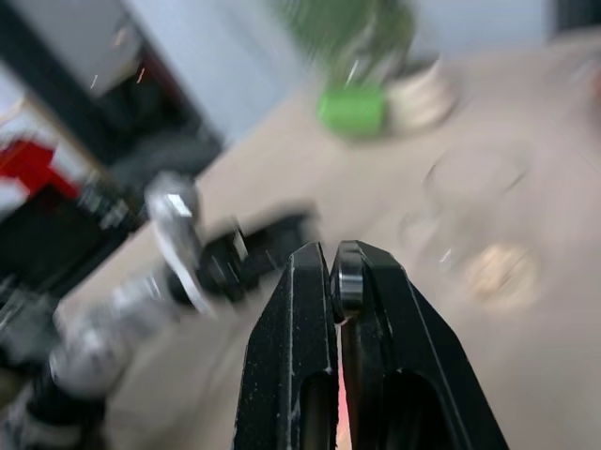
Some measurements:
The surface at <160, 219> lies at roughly 0.322 m from the camera.
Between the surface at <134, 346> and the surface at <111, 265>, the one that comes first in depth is the surface at <134, 346>.
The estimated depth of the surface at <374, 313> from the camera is 0.070 m.
